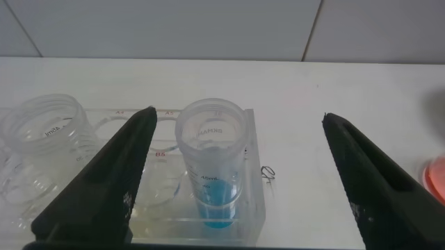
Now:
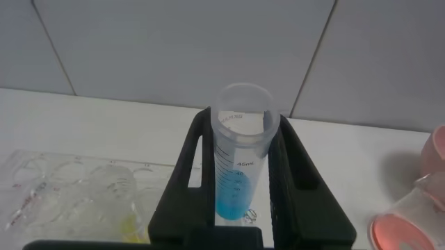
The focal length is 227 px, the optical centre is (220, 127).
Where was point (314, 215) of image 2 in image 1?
on the gripper
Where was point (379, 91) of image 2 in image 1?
[416, 12]
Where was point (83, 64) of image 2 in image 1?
[41, 12]
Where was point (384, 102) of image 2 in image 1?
[422, 27]
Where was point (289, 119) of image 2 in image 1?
[302, 63]
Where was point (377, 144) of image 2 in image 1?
[413, 81]
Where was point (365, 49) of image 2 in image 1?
out of view
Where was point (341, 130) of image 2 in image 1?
[367, 71]
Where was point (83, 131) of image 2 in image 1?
[52, 94]
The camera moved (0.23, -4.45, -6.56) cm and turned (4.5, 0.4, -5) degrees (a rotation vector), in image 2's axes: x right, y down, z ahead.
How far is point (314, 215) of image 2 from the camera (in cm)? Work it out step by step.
Match in image 1: it moves with the camera, so can't triangulate
Depth ≈ 6.9 cm
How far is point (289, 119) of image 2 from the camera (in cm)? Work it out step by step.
Match in image 1: (302, 63)
Lens distortion: small
Without the rotation = (302, 63) rotated by (-4.5, -0.4, 5) degrees = (303, 89)
Parallax in y = 89 − 119 = -30 px
Pixels from centre = 89 − 127 = -38 px
Depth = (focal length × move down − pixels from centre × move ahead) ÷ parallax = (227 × (-4.45) − (-38) × (-6.56)) ÷ (-30) = (-1010.15 − 249.28) ÷ (-30) = -1259.43 ÷ (-30) = 42.0 cm
